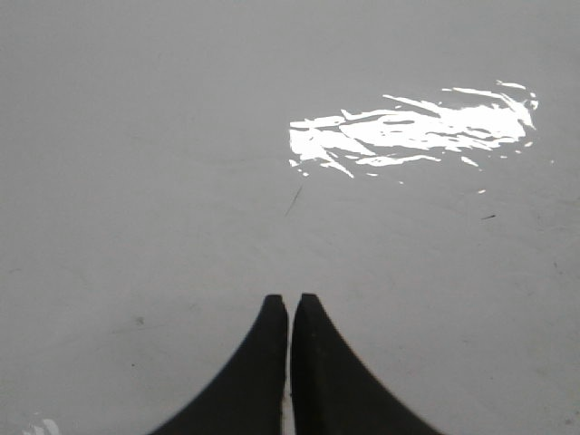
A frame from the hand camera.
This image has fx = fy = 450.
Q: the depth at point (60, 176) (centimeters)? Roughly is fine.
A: 22 centimeters
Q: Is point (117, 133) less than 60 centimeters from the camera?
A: yes
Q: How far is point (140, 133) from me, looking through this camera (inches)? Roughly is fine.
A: 9 inches
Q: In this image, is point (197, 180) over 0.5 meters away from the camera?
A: no
